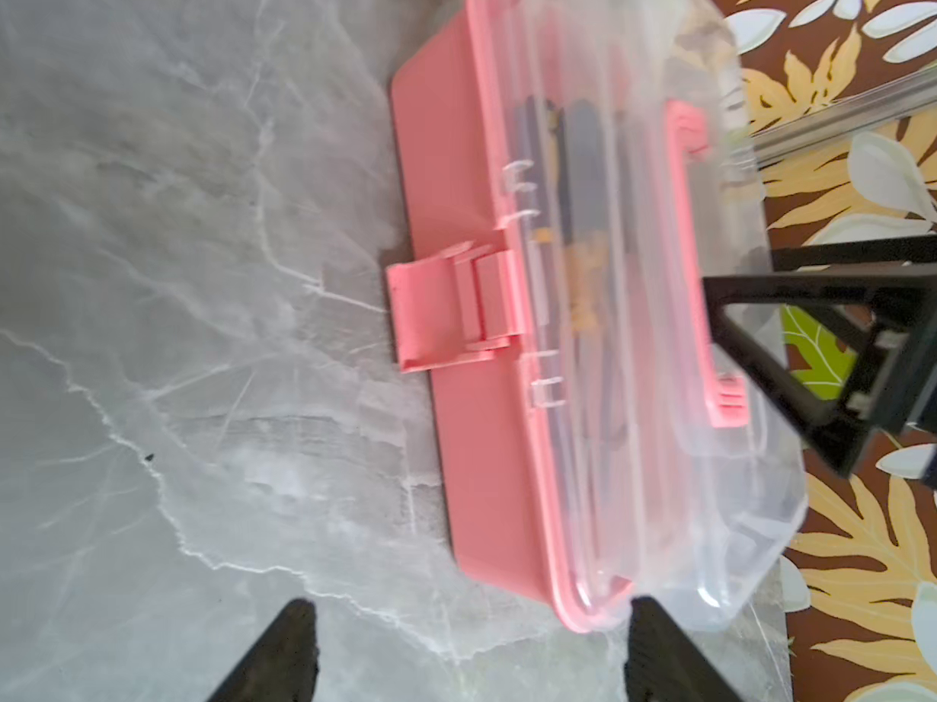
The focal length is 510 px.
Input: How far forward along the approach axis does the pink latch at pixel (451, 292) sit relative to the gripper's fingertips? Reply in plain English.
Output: The forward offset of the pink latch at pixel (451, 292) from the gripper's fingertips along the approach axis is 0.150 m.
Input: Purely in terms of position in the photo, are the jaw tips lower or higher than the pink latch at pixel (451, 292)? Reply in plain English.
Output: The jaw tips are lower in the photo.
